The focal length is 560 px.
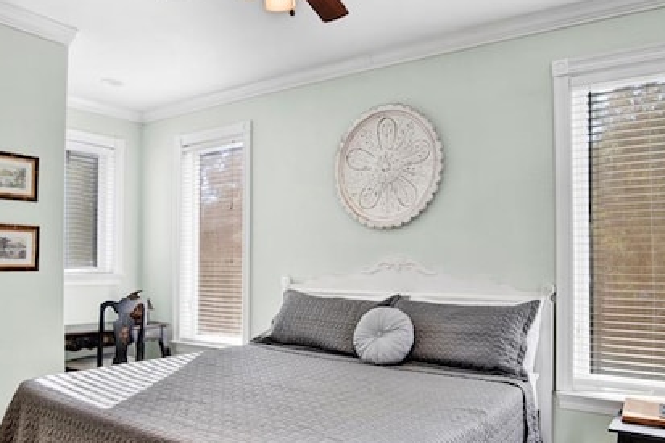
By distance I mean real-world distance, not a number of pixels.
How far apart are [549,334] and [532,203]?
74cm

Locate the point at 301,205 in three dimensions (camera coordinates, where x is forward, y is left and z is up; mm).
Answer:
(4215, 230, 115)

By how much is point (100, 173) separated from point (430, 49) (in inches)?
123

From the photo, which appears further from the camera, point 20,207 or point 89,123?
point 89,123

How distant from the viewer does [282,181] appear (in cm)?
433

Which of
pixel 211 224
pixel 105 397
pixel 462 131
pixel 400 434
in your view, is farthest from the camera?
pixel 211 224

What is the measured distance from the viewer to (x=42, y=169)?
3400 millimetres

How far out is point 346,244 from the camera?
3.97m

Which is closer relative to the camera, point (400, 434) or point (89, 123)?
point (400, 434)

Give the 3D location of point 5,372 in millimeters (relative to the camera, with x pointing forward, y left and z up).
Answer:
(3142, 1871, -867)

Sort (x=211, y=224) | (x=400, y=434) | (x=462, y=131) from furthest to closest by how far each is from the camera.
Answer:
1. (x=211, y=224)
2. (x=462, y=131)
3. (x=400, y=434)

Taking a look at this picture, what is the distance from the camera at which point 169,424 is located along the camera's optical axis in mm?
1909

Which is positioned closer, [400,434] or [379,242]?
[400,434]

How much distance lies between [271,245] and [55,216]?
1548mm

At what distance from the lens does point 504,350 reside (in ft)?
9.19

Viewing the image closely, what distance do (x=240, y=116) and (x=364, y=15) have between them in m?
1.66

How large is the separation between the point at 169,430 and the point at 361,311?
5.54ft

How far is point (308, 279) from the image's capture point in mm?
4127

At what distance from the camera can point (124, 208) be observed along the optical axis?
516 cm

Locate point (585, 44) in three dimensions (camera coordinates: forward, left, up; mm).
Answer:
(3167, -1377, 960)

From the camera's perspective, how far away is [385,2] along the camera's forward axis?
3.14 m

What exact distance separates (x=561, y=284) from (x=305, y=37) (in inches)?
84.0

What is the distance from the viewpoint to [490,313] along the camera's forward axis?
2.98 meters
